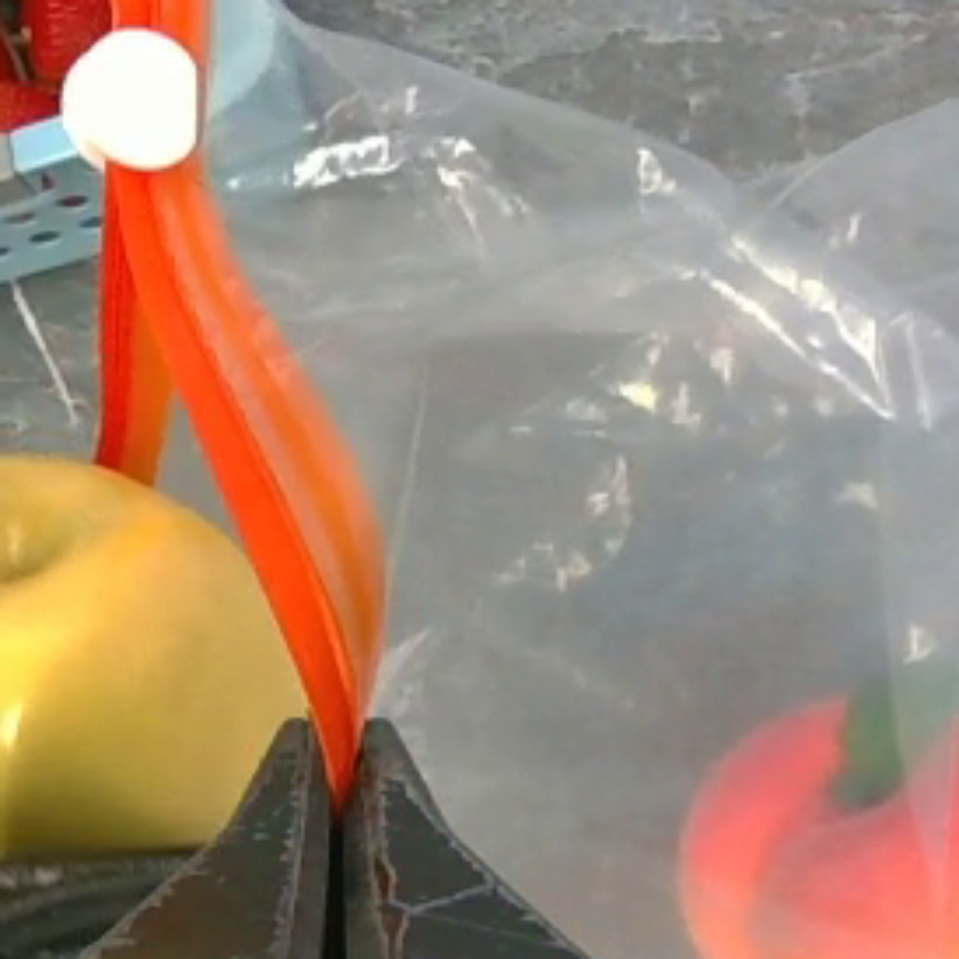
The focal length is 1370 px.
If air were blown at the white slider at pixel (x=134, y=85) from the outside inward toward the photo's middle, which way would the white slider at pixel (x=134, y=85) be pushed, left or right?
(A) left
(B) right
B
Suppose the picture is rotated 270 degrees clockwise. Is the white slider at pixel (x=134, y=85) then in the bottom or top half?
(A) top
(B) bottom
B
